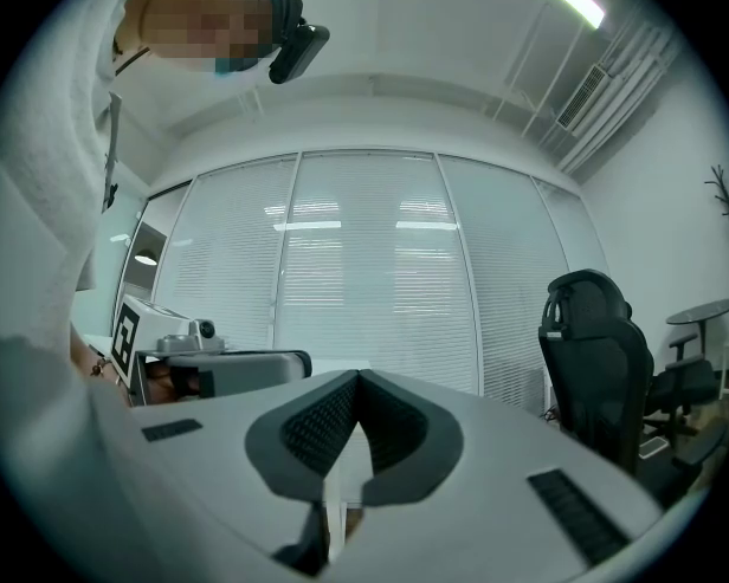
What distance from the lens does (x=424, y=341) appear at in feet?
2.872

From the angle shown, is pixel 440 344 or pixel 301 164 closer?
pixel 440 344

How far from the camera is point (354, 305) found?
2.994ft

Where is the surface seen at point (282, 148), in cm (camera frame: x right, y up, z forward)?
(-69.4, 120.7, 115.0)

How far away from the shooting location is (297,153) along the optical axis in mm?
1139

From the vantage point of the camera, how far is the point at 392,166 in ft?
3.787

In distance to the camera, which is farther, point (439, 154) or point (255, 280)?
point (439, 154)

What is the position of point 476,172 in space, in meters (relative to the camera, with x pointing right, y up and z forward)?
(0.962, 0.999, 1.182)

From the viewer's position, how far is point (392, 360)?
850mm

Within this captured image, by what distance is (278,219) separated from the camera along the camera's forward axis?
1022mm

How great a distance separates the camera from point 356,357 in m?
0.851

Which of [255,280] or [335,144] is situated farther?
[335,144]

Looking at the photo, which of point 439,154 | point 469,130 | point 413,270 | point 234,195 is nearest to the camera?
point 413,270

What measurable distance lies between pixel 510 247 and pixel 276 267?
1537mm

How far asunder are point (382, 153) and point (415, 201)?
558 mm

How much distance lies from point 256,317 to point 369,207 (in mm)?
945

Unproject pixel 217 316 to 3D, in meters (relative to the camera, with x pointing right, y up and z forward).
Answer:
(-0.873, -0.160, 0.869)

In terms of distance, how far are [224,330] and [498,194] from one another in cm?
218.1

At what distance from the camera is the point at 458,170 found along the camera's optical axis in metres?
1.168

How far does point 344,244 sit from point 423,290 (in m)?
0.508

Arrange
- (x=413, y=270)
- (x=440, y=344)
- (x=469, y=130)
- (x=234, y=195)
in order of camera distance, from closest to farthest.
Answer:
(x=440, y=344) → (x=413, y=270) → (x=234, y=195) → (x=469, y=130)

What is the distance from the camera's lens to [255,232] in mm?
997

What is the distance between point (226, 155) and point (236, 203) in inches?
28.65
